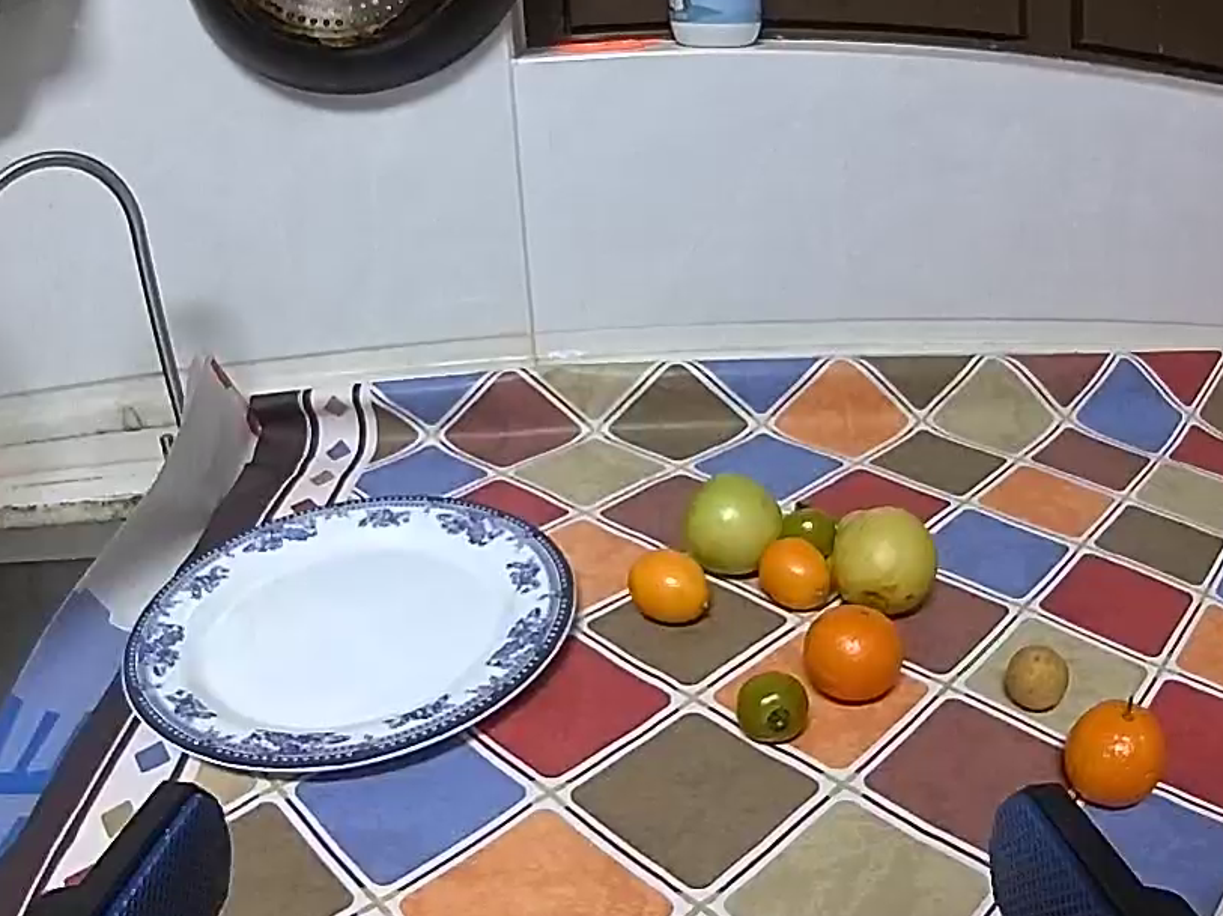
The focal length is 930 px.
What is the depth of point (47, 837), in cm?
31.5
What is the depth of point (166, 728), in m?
0.35
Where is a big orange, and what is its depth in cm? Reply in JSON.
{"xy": [849, 649], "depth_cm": 35.6}
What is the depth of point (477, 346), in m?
0.62
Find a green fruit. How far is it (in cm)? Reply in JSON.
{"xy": [733, 519], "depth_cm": 43.5}
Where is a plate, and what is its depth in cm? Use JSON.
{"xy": [348, 635], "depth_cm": 42.5}
